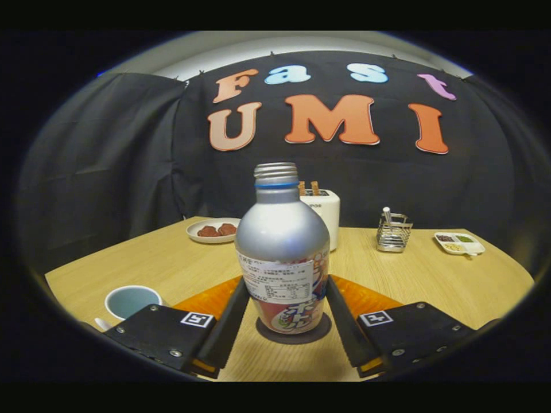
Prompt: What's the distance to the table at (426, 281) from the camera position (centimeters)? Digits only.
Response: 23.6

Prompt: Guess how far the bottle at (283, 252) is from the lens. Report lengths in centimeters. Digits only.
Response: 10.0

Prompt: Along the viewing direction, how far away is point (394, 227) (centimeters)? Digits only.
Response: 37.8

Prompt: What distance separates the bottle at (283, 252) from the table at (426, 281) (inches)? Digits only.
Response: 13.1

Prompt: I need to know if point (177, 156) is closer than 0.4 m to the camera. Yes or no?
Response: no

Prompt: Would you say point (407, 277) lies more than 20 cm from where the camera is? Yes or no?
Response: yes

